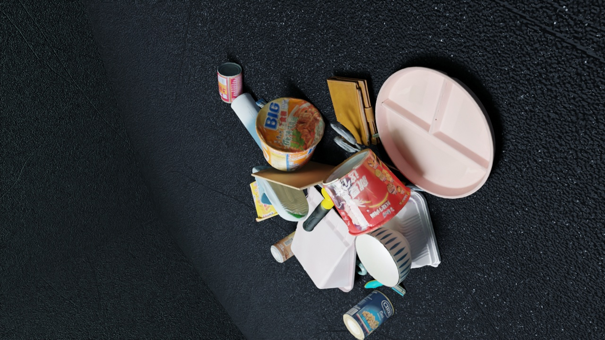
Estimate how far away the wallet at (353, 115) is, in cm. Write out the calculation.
Edges: (345, 78), (361, 144)
True size across the view ≈ 13.3 cm
Size in the image = √((361 − 345)² + (144 − 78)²) = 68 px
Focal length ≈ 430 px
Depth = focal length × true size ÷ size in the image = 430 × 13.3 ÷ 68 = 84.1 cm
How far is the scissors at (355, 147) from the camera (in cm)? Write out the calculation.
Edges: (335, 121), (395, 170)
True size across the view ≈ 15.0 cm
Size in the image = √((395 − 335)² + (170 − 121)²) = 77 px
Depth = focal length × true size ÷ size in the image = 430 × 15.0 ÷ 77 = 83.8 cm
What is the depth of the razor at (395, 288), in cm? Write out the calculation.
Edges: (366, 283), (406, 291)
True size across the view ≈ 10.0 cm
Size in the image = √((406 − 366)² + (291 − 283)²) = 41 px
Depth = focal length × true size ÷ size in the image = 430 × 10.0 ÷ 41 = 104.9 cm
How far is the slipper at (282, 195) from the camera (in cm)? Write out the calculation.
Edges: (262, 166), (303, 220)
True size across the view ≈ 16.9 cm
Size in the image = √((303 − 262)² + (220 − 166)²) = 68 px
Depth = focal length × true size ÷ size in the image = 430 × 16.9 ÷ 68 = 106.9 cm
